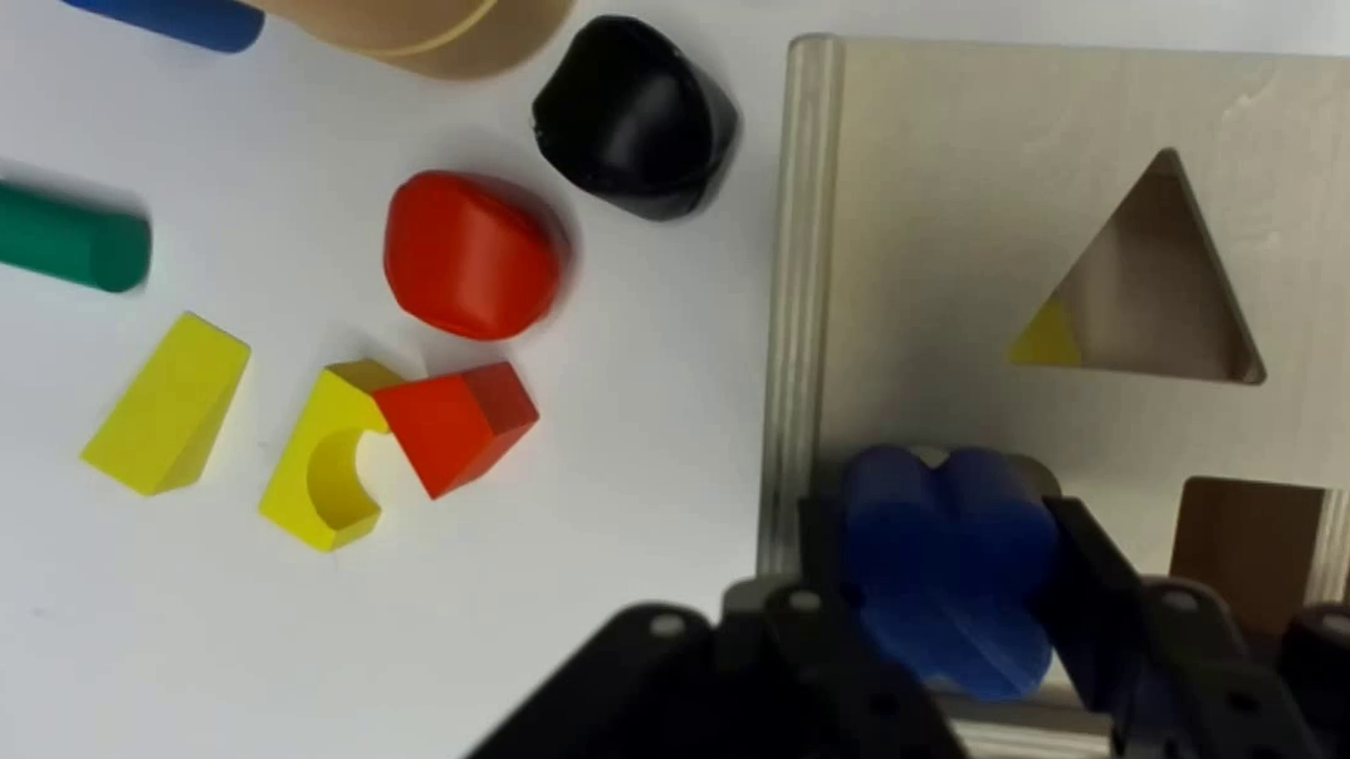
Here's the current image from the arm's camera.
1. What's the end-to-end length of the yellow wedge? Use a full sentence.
The maximum extent of the yellow wedge is roughly 2.6 inches.
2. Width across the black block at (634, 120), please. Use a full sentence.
The physical width of the black block at (634, 120) comes out to 2.2 inches.
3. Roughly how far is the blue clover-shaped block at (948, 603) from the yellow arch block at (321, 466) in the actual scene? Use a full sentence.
The yellow arch block at (321, 466) lies at a distance from the blue clover-shaped block at (948, 603) of about 10.1 inches.
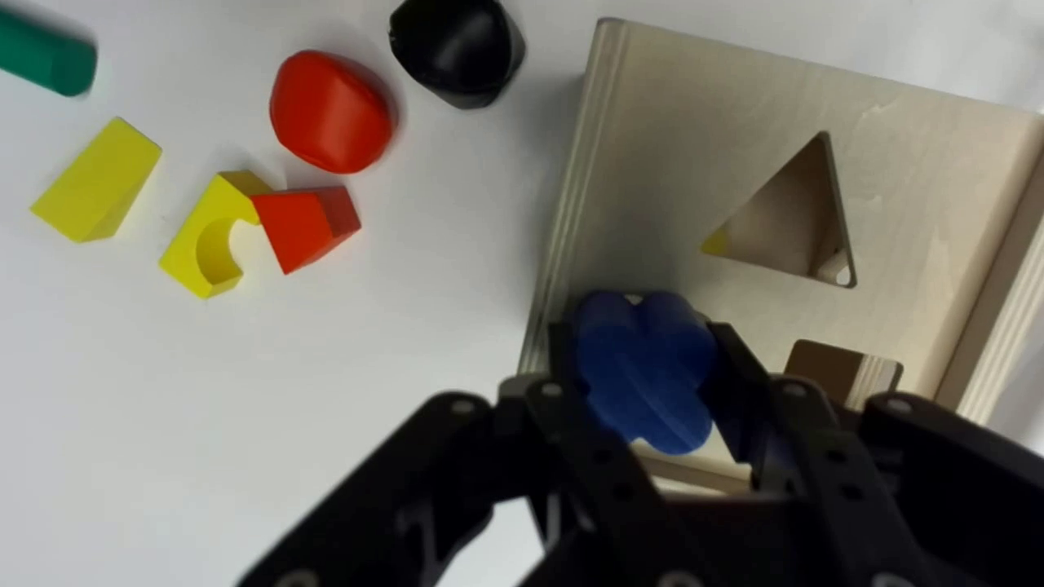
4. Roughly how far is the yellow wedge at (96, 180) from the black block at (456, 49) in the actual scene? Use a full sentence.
The black block at (456, 49) lies at a distance from the yellow wedge of about 8.3 inches.
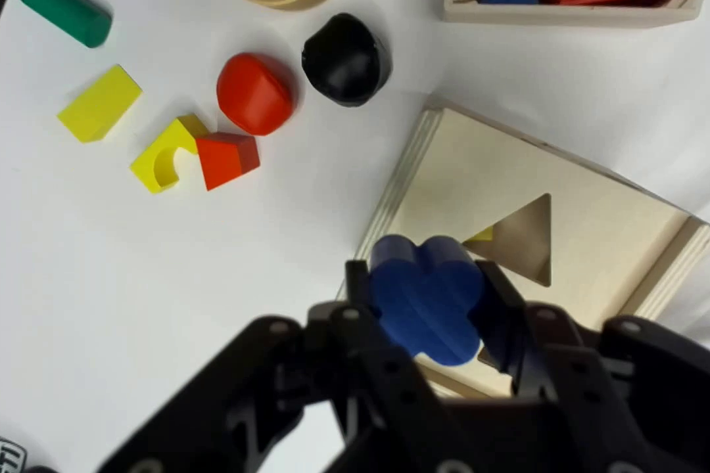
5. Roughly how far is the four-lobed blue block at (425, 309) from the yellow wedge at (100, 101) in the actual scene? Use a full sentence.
The yellow wedge lies at a distance from the four-lobed blue block of about 13.6 inches.
